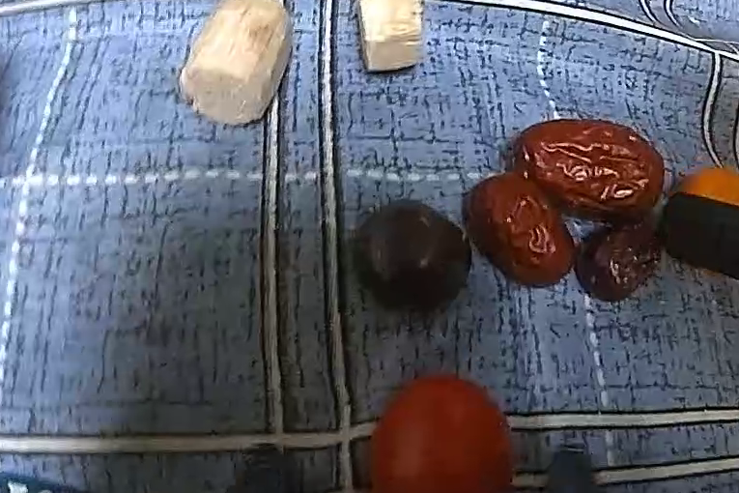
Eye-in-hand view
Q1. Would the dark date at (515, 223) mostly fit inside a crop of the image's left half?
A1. no

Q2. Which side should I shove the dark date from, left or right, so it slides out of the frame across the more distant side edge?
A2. right

